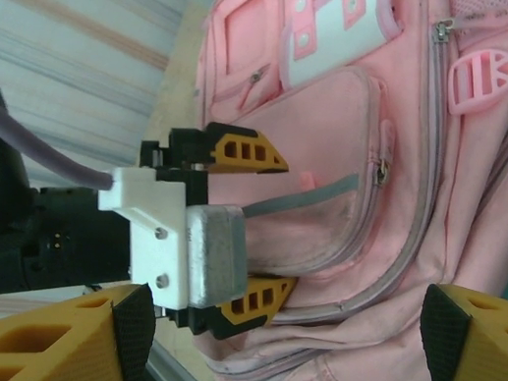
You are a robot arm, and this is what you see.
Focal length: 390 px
> How far should the hand move laterally to line up with the pink bag fabric seen at (x=395, y=61)? Tell me briefly.
From here, 0.071 m right.
> Lateral offset direction of the pink buckle seen at (x=486, y=74) relative to the TCP: left or right? Tell me briefly.
My answer: right.
> How much more must the gripper move forward for its fingers to be level with the pink buckle seen at (x=486, y=74)? Tell me briefly.
Approximately 0.145 m.
> if the hand moves 0.091 m straight ahead, does it still fall short of the pink bag fabric seen at (x=395, y=61)
Yes.
